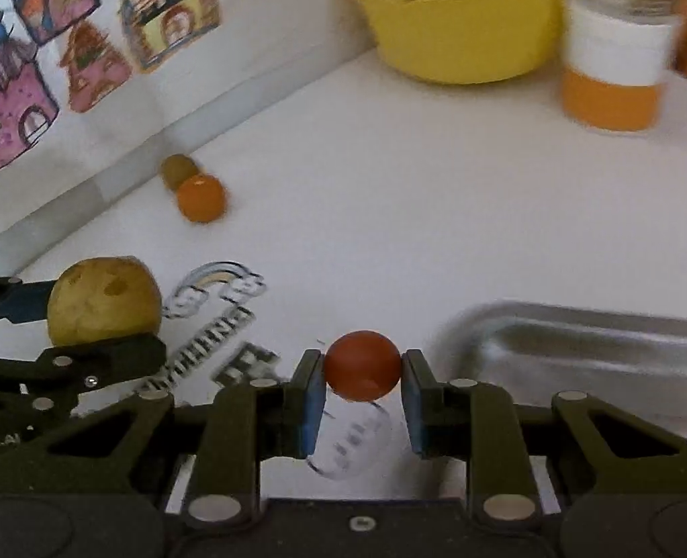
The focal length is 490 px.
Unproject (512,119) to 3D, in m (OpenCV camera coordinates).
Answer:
(0.127, -0.120, 0.351)

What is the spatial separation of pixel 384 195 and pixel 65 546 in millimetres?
288

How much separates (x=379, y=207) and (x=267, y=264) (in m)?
0.077

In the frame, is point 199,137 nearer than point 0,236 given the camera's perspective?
No

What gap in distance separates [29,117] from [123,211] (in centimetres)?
10.3

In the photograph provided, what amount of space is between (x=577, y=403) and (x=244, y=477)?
6.0 cm

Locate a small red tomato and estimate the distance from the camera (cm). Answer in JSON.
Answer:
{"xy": [361, 366], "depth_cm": 13.6}

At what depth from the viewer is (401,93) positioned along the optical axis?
0.398 meters

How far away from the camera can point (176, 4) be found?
0.306 meters

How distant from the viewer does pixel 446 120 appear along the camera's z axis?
361 mm

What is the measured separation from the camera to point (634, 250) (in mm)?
251

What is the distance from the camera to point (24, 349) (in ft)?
0.880

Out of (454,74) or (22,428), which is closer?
(22,428)

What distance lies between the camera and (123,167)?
34.6 cm

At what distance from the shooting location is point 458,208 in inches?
11.64

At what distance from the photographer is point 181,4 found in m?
0.308

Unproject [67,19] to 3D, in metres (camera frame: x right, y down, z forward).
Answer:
(-0.177, -0.160, 0.252)

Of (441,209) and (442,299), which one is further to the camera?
(441,209)

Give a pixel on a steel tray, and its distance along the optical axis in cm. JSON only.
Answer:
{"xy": [626, 364], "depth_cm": 20.3}
